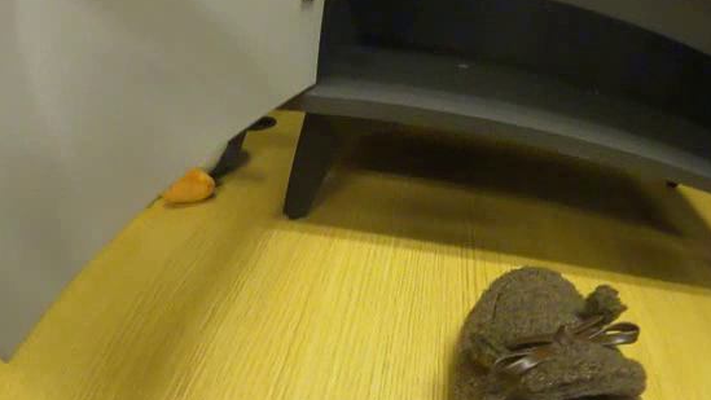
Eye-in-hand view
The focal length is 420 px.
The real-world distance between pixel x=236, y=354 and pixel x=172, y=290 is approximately 8.3 cm.
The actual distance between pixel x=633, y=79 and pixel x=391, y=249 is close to 41.8 cm.
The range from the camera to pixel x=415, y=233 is 35.0 cm.
